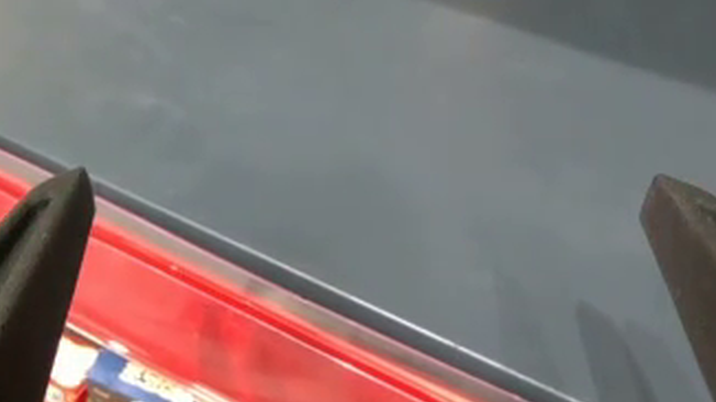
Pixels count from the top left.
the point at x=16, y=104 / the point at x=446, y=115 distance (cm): 12.8
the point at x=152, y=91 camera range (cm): 21.6
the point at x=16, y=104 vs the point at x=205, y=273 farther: point at x=16, y=104
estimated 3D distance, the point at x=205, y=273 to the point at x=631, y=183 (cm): 11.7
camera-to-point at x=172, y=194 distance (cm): 19.1
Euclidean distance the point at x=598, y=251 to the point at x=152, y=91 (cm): 13.5
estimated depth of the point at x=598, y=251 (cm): 18.4
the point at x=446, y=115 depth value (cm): 21.3
